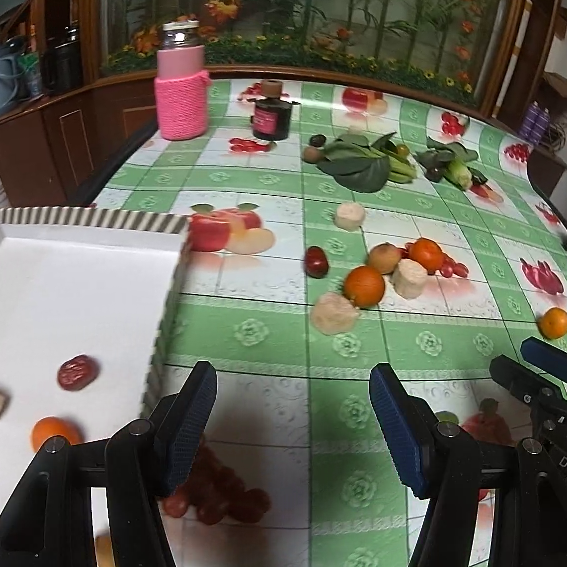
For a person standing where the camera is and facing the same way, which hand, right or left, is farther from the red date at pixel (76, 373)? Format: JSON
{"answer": "right"}
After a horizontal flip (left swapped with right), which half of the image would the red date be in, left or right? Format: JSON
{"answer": "right"}
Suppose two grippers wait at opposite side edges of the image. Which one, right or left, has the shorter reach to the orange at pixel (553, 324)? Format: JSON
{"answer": "right"}
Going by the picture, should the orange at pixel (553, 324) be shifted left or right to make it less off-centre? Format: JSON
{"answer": "left"}
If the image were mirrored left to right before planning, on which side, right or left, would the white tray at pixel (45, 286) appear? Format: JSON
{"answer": "right"}
